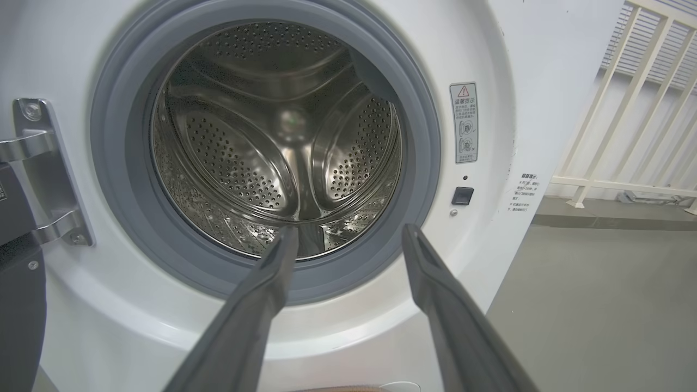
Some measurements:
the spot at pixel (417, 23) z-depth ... 21 cm
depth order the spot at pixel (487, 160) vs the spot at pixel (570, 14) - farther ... The spot at pixel (487, 160)
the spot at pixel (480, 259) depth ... 32 cm
